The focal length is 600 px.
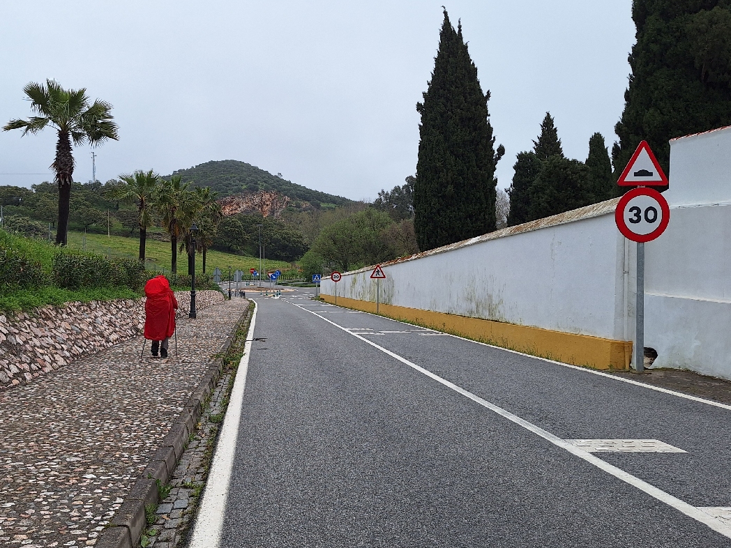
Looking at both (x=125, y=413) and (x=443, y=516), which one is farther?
(x=125, y=413)

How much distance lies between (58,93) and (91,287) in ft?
34.9

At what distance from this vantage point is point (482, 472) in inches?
176

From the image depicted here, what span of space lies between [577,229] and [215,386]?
295 inches

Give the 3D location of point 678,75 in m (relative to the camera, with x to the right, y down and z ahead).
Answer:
(11.08, -7.08, 22.23)

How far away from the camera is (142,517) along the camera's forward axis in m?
3.46

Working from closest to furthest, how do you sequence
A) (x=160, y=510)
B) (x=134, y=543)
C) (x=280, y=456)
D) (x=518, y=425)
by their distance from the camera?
1. (x=134, y=543)
2. (x=160, y=510)
3. (x=280, y=456)
4. (x=518, y=425)

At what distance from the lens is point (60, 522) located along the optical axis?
10.4 feet

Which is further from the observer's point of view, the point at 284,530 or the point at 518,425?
the point at 518,425

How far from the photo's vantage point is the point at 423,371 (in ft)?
31.1

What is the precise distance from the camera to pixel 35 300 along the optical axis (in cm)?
958

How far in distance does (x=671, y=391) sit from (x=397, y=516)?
5.52m

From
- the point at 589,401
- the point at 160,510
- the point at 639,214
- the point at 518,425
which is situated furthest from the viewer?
the point at 639,214

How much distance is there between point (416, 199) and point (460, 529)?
106ft

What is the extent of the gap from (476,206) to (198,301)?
15.7m

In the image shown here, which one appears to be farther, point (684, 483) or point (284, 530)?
point (684, 483)

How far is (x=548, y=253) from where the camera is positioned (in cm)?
1293

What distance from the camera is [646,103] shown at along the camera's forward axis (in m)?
23.3

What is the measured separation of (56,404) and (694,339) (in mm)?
8336

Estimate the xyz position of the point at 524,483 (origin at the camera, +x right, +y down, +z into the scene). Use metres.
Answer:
(1.08, 1.44, 4.23)

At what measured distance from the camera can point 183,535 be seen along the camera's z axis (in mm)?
3365

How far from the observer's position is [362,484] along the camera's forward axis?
4191 millimetres

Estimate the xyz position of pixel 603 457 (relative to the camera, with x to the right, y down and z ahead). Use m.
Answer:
(1.85, 1.44, 4.87)
